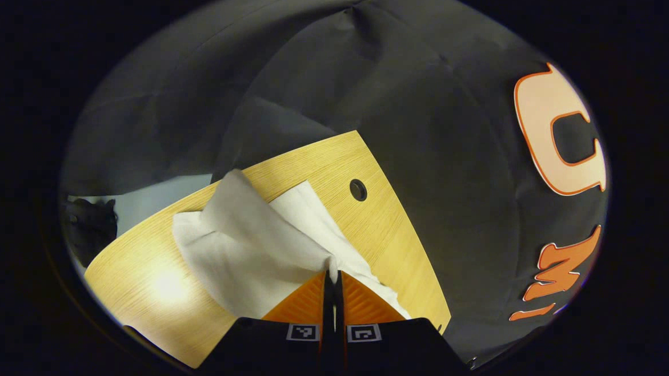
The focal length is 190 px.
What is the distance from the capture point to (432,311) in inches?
19.18

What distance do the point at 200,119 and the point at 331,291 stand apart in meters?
0.555

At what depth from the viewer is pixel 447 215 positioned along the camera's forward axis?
0.450m

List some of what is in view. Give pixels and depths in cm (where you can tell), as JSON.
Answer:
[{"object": "white trousers", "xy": [254, 244], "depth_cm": 19.9}, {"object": "table", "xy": [139, 283]}]

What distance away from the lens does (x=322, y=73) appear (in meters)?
0.352

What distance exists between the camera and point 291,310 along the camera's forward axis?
80 mm

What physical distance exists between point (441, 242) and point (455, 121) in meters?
0.425

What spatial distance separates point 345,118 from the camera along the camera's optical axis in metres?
0.492

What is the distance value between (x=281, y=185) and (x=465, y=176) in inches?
16.36

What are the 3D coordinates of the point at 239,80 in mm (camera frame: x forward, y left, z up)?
(322, 224, 295)

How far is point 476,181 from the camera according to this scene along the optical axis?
1.129 ft

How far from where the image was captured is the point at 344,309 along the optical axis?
0.083 m

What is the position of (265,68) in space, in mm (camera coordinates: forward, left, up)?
(313, 157, 315)

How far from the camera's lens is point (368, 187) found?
48.5 centimetres

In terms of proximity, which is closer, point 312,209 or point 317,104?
point 312,209

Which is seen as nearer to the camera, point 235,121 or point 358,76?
point 358,76

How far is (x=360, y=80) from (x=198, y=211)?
1.444ft

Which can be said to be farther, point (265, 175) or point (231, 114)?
point (231, 114)
